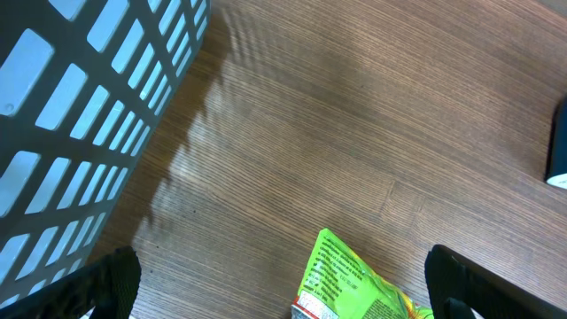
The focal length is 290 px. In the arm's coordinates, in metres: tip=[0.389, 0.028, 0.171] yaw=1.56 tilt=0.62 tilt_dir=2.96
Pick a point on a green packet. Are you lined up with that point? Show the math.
Green packet: at (343, 291)
Spot straight below the gripper: (260, 225)
Offset right in the picture ≈ 0.072 m
Offset up in the picture ≈ -0.056 m
Picture right, in the arm's axes = (cos(yaw), sin(yaw)) = (cos(1.56), sin(1.56)) = (0.011, 1.000)
Picture up, in the arm's axes = (-sin(yaw), cos(yaw)) = (-1.000, 0.011)
Move = offset right × picture right + offset up × picture up = 0.072 × (0.011, 1.000) + (-0.056) × (-1.000, 0.011) = (0.057, 0.071) m
Goal = tip + move = (0.389, 0.028) + (0.057, 0.071) = (0.446, 0.099) m
Length of the move = √(0.057² + 0.071²) = 0.091 m
Lined up (within 0.02 m)? 0.091 ≥ 0.02, so no
